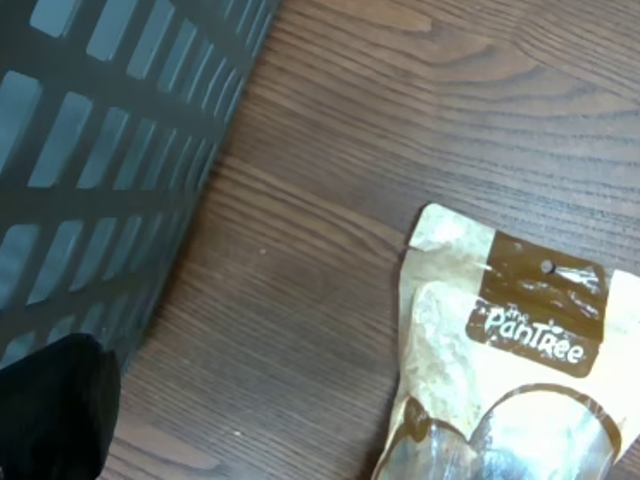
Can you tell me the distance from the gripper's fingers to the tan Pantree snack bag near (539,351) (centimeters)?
My estimate: 23.0 centimetres.
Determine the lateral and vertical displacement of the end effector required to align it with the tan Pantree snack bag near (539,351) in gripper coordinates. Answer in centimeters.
It's 8.6 centimetres to the right and 14.6 centimetres down.
